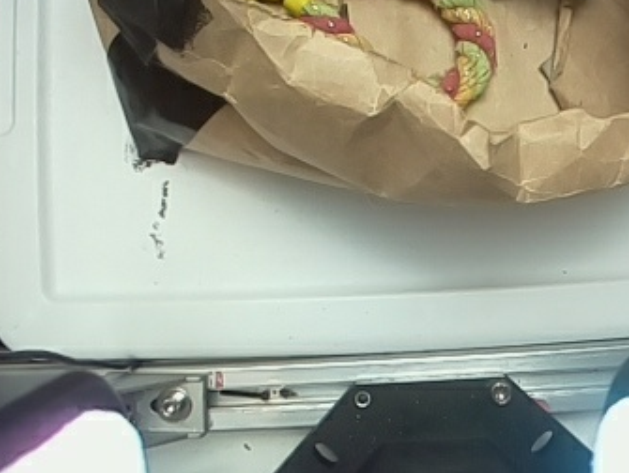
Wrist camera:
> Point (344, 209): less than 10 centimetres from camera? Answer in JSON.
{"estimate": false}
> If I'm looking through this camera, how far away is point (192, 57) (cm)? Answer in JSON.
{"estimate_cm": 19.7}
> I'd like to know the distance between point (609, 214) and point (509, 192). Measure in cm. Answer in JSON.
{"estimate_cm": 12.0}
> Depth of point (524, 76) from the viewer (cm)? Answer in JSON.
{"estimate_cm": 28.3}
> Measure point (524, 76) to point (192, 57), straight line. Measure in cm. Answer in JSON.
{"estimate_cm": 16.4}
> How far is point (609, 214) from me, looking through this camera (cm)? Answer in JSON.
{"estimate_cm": 27.4}
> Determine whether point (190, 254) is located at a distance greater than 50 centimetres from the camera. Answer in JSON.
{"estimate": false}
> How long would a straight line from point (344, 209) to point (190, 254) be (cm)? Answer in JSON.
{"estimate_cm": 7.3}
